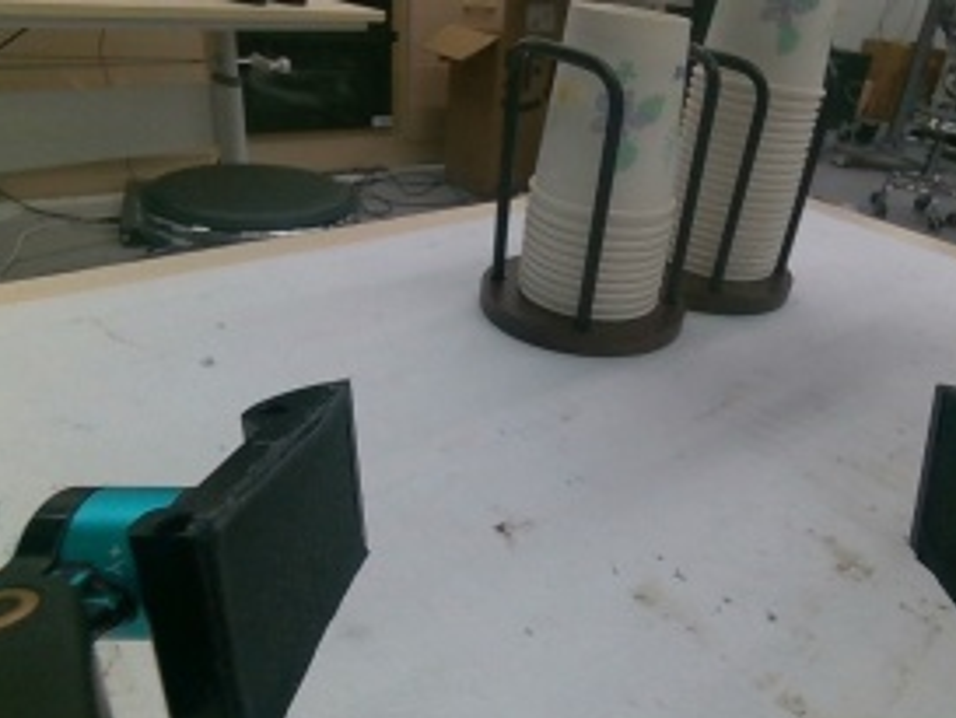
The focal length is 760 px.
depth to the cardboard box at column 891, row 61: 3718mm.
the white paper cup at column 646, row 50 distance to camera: 313mm.
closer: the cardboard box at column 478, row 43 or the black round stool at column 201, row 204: The black round stool.
